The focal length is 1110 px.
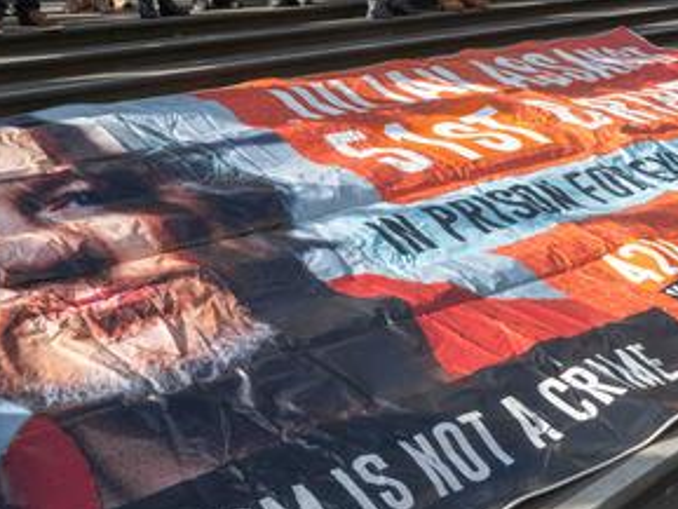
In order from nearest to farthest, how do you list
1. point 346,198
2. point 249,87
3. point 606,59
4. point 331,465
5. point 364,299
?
point 331,465
point 364,299
point 346,198
point 249,87
point 606,59

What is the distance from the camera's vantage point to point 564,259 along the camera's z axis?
4.41 m

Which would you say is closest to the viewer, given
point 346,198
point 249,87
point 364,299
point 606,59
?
point 364,299

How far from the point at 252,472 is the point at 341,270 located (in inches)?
50.1

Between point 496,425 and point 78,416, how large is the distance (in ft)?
3.87

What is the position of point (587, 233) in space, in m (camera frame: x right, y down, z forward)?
(1.03, -0.09, 4.66)

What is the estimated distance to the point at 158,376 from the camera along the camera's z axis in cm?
318

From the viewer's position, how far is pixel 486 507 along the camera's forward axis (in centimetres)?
294

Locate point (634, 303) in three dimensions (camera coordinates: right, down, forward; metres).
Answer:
(1.08, 0.18, 4.11)

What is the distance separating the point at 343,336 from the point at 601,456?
34.7 inches

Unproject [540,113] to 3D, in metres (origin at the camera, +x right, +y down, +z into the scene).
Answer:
(1.08, -0.76, 5.98)

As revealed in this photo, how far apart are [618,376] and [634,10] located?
6.57 meters

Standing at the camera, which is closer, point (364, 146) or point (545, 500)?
point (545, 500)

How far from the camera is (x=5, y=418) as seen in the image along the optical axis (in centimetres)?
288

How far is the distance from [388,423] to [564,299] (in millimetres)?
1180

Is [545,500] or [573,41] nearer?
[545,500]

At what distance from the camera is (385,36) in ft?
25.5

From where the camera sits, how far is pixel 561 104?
6.25m

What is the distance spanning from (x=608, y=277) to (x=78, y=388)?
2.16 metres

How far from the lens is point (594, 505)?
9.94ft

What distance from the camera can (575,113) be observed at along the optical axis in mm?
6116

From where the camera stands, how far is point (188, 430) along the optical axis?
2990 mm
